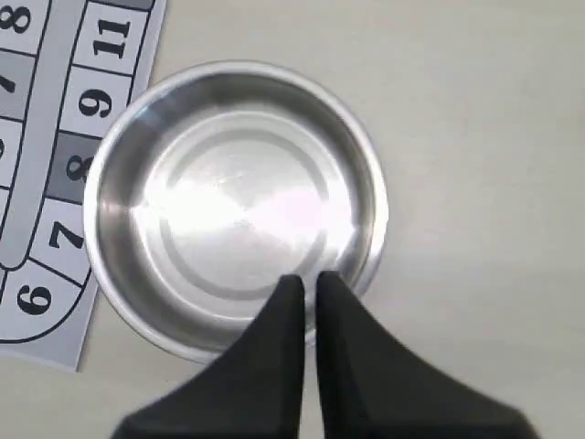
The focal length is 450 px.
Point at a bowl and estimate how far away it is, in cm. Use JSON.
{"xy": [236, 178], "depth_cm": 30.6}
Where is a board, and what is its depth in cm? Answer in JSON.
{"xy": [78, 57], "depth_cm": 31.4}
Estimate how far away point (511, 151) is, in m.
0.31
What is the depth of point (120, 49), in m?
0.31
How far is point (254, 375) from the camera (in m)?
0.07
